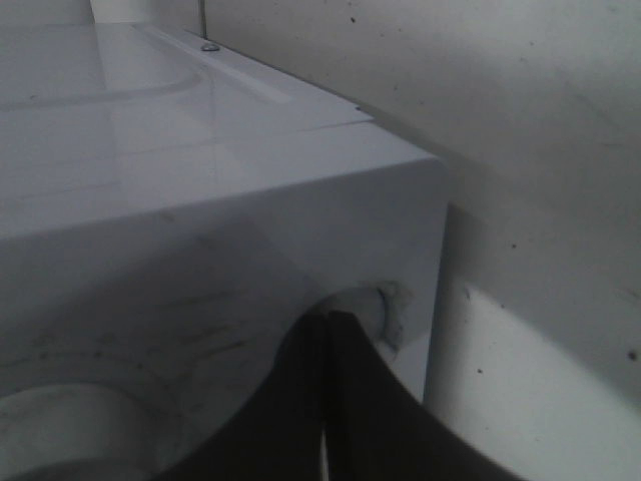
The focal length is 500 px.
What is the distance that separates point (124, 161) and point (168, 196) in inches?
0.79

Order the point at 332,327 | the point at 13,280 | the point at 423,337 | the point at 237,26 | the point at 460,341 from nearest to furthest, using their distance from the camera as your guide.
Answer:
the point at 13,280
the point at 332,327
the point at 423,337
the point at 460,341
the point at 237,26

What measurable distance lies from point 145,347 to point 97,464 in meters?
0.02

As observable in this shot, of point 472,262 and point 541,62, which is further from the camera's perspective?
point 472,262

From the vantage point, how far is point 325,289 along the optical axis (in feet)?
0.36

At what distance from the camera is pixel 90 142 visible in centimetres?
11.2

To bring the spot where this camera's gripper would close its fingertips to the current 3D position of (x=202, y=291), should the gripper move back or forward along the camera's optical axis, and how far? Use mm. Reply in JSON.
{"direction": "back", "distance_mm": 26}

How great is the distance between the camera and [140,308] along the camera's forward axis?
9.0 centimetres

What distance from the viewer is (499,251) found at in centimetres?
13.1

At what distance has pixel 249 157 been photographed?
107mm

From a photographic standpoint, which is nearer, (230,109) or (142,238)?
(142,238)

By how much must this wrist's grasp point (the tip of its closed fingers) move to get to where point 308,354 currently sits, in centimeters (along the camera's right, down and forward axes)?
(-0.2, -0.6, -2.5)

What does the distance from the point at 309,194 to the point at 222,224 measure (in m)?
0.02

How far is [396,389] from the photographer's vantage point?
3.32 inches

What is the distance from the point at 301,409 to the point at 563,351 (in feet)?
0.24

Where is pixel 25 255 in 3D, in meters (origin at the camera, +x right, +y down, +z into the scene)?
(-0.045, 0.005, 0.078)

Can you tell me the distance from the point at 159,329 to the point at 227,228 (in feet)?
0.07

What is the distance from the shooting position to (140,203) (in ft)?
0.28

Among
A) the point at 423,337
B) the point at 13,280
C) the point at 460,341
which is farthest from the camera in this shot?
the point at 460,341

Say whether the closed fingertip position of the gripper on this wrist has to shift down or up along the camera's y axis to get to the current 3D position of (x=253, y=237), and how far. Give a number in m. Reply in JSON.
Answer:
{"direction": "up", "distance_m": 0.028}

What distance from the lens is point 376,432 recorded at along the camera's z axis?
0.07 metres

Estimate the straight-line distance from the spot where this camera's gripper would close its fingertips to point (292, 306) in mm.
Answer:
21

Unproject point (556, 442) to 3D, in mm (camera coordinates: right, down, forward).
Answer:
(59, 55, 127)

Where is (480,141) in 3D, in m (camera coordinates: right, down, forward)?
(0.041, -0.021, 0.130)

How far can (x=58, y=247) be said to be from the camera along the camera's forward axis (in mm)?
79

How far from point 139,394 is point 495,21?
0.367 ft

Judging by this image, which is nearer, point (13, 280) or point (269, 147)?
point (13, 280)
